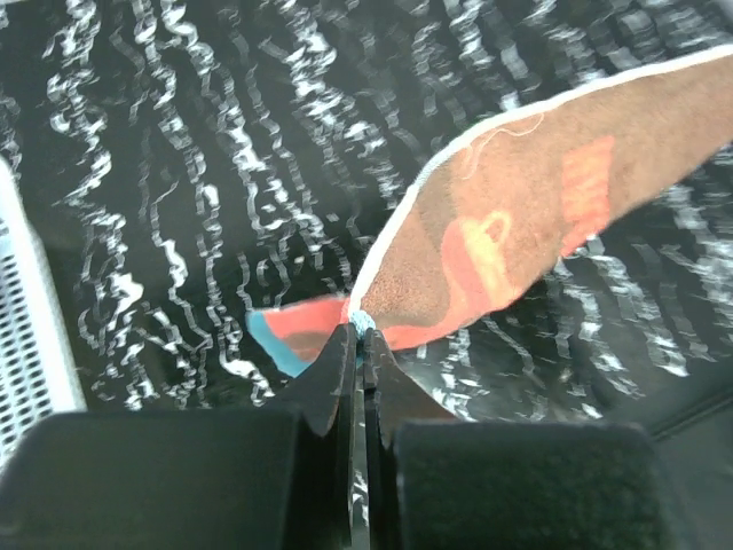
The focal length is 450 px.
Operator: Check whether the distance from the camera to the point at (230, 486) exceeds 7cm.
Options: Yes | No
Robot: No
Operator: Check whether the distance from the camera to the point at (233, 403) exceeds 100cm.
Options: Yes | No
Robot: No
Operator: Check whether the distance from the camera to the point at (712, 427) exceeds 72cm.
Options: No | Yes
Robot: No
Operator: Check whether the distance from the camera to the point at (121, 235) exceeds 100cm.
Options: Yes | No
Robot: No
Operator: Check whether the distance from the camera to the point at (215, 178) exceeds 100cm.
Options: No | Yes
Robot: No
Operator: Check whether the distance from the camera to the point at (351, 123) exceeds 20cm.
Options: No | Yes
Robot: Yes
